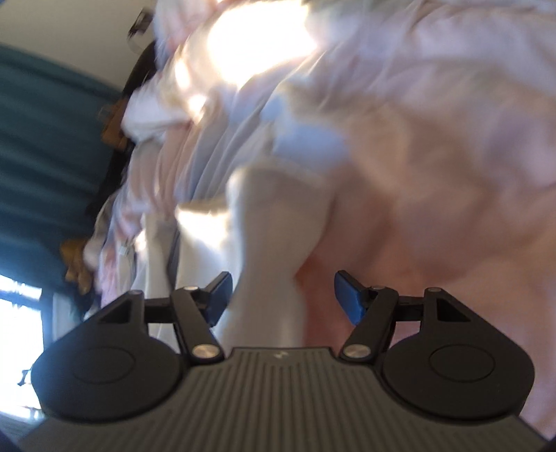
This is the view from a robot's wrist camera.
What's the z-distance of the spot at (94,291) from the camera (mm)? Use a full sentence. Along the camera's viewing axis, the spot at (94,291) is 934 millimetres out.
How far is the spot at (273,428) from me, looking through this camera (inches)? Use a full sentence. The camera is separated from the spot at (273,428) by 1.4 inches.
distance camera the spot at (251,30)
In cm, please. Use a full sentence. The distance from the camera to the spot at (251,30) is 24.0 centimetres.
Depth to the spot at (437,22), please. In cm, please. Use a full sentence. The spot at (437,22) appears at a camera distance of 12.8 centimetres.
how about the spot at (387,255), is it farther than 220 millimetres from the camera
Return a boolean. False
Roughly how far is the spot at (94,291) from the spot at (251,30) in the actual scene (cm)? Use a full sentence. Going straight from the spot at (94,291) to the spot at (251,30) covers 122.8 centimetres.
